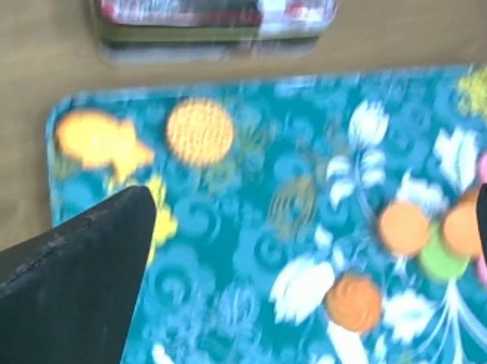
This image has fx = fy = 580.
(1) whats the distance to the patterned tray near (258, 230) from the gripper fingers
Give it in inches.
Solution: I estimate 10.7 inches.
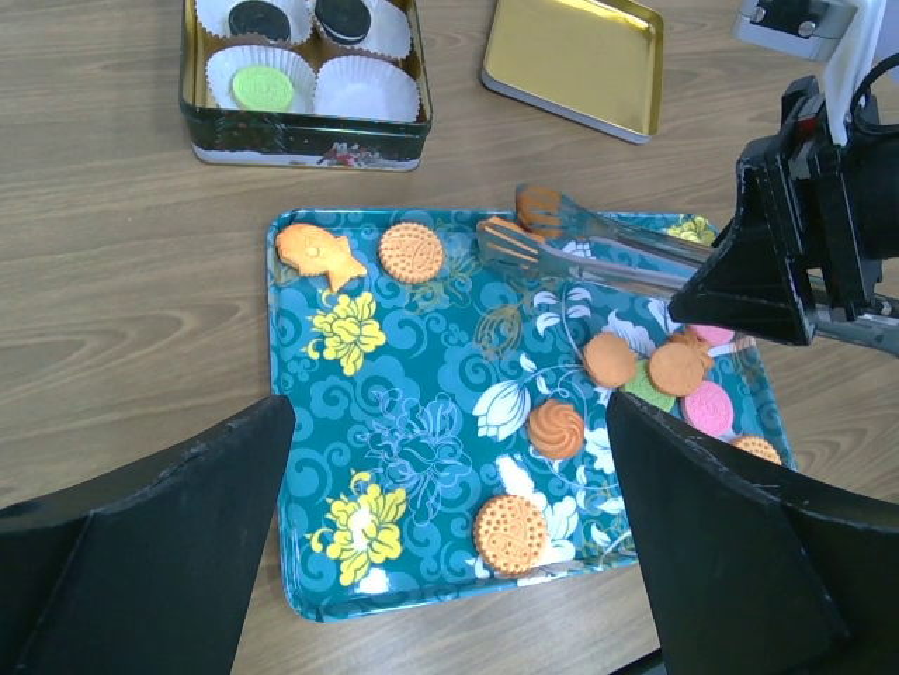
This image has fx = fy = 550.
(2) whats the distance to the glossy teal floral tray near (413, 386) from the gripper fingers
Give it in inches.
Solution: I estimate 8.9 inches.
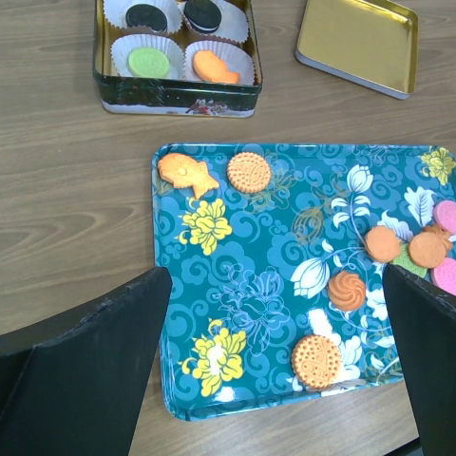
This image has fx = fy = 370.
(3) whats the distance to the black cookie near (205, 16) from the gripper fingers
Give it in inches.
Solution: I estimate 16.8 inches.
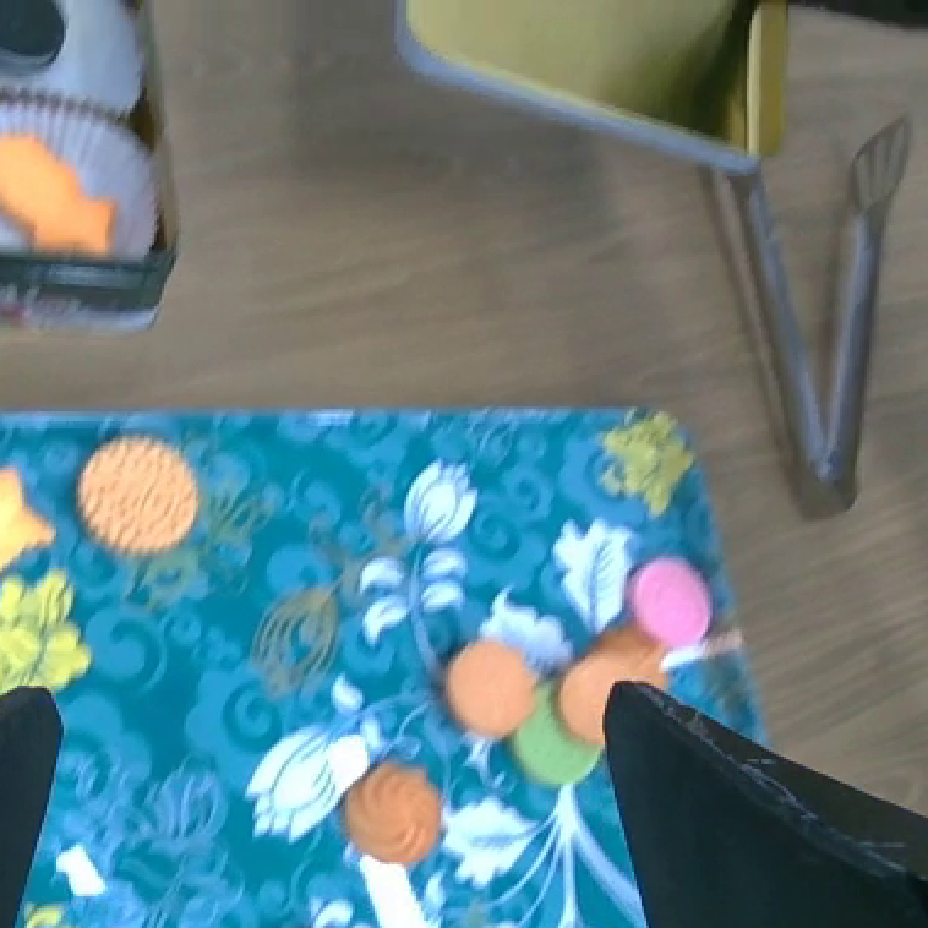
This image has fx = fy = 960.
(4) whats the distance to the patterned tray near (236, 672) from the gripper fingers
Give it in inches.
Solution: I estimate 9.5 inches.
